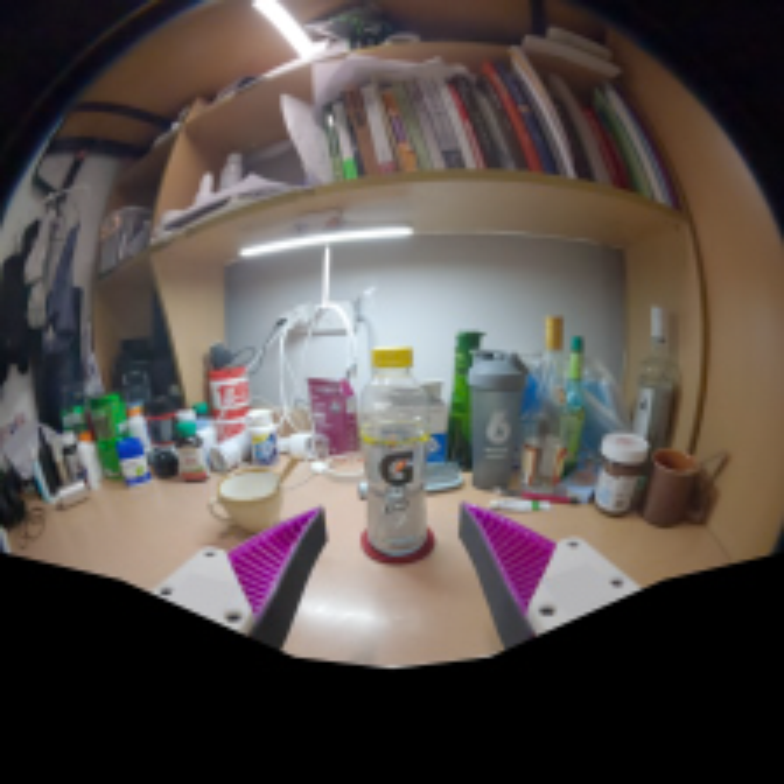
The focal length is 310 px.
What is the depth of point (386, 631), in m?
0.209
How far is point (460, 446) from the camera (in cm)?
55.6
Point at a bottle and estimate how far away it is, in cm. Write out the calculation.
Pixel: (393, 411)
Opposite edges: (362, 451), (425, 451)
Apparent size = 425 − 362 = 63 px
Physical size ≈ 5.8 cm
Distance from the camera = focal length × physical size / apparent size = 310 × 5.8 / 63 = 28.5 cm
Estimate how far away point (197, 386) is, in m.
0.627
